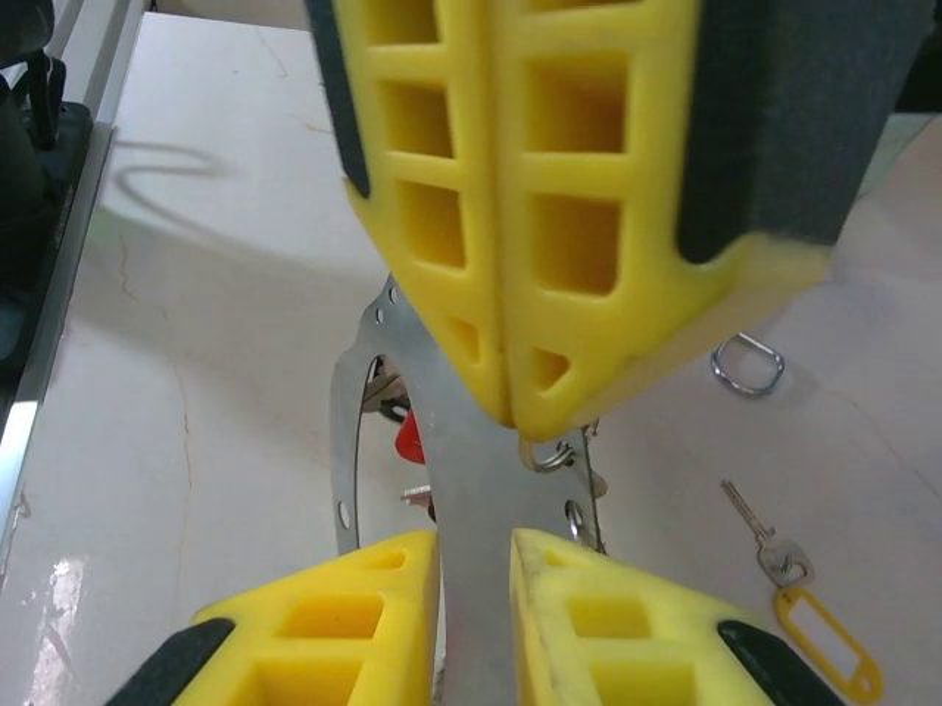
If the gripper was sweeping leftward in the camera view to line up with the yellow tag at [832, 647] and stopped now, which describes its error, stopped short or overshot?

overshot

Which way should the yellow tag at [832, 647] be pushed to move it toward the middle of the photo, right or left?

left

